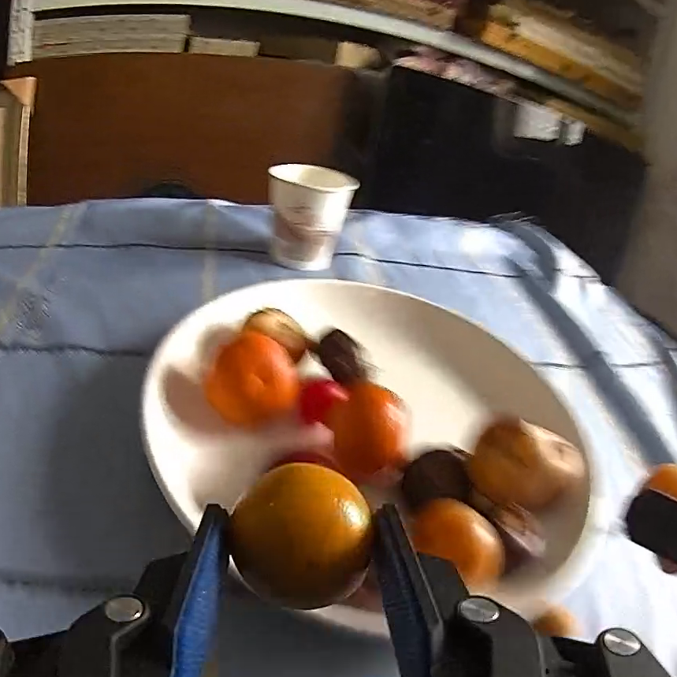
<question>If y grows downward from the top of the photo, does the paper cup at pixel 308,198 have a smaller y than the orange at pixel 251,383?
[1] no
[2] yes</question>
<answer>2</answer>
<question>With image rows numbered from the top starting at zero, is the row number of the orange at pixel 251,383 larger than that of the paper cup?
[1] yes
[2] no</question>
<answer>1</answer>
